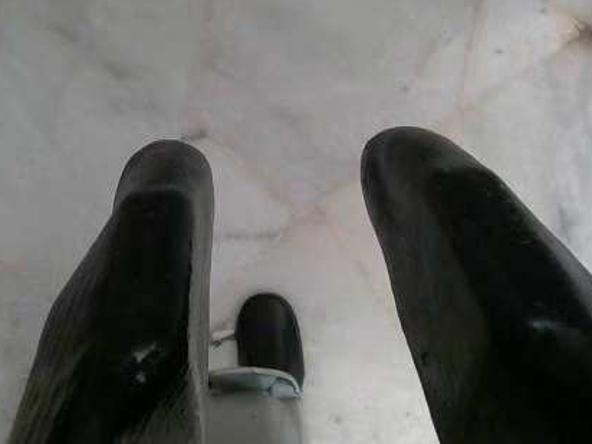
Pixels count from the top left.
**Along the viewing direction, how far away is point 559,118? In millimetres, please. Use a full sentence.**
From the viewpoint of this photo, point 559,118 is 679 millimetres away.

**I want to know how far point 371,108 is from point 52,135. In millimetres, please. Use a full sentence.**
The segment joining point 371,108 and point 52,135 has a length of 390 millimetres.

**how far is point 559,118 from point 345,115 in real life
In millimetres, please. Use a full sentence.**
The segment joining point 345,115 and point 559,118 has a length of 239 millimetres.

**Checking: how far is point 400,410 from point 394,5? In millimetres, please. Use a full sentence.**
The segment joining point 400,410 and point 394,5 has a length of 461 millimetres.

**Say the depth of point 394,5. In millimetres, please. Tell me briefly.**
The range from the camera to point 394,5 is 683 millimetres.

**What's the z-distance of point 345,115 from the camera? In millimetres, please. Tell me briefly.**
The photo places point 345,115 at a depth of 678 millimetres.

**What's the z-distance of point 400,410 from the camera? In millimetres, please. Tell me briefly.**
The camera sees point 400,410 at a depth of 665 millimetres.

